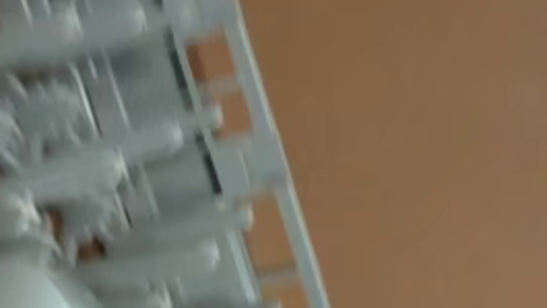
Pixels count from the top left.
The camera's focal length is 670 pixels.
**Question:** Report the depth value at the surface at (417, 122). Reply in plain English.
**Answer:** 482 millimeters.

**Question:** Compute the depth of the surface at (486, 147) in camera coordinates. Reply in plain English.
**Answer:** 469 millimeters, roughly.

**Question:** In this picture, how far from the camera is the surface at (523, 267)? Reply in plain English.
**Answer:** The camera is 463 millimeters from the surface at (523, 267).

